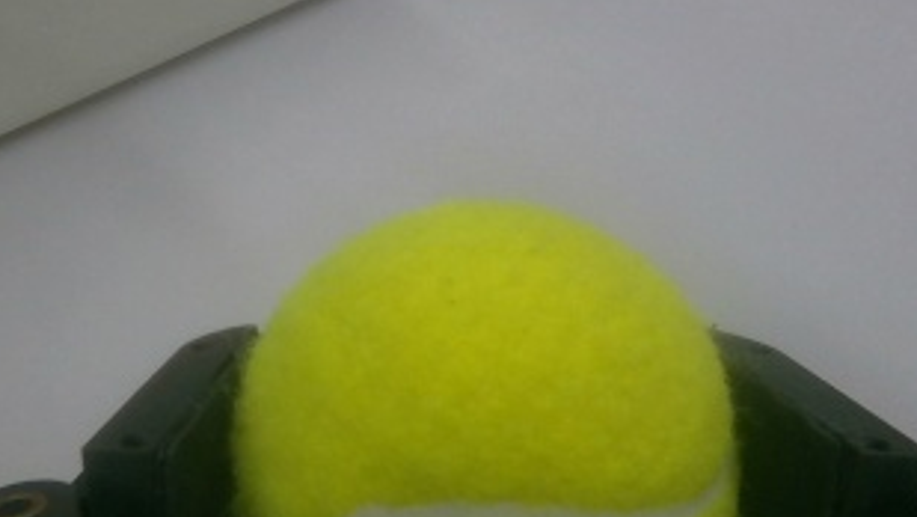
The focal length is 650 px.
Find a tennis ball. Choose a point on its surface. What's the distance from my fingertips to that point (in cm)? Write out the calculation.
Where the fingertips would meet: pixel (465, 361), depth ~ 11.2 cm
Tennis ball: pixel (488, 479), depth ~ 6.6 cm
Ahead = object depth - fingertip depth = 6.6 - 11.2 = -4.6 cm
Right of the fingertips ~ -0.1 cm
Down from the fingertips ~ 0.9 cm
Total distance = sqrt(ahead**2 + right**2 + down**2) = sqrt((-4.6)**2 + (-0.1)**2 + 0.9**2) = 4.7 cm
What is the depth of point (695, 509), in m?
0.07
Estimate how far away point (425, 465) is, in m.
0.07
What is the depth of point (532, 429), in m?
0.07
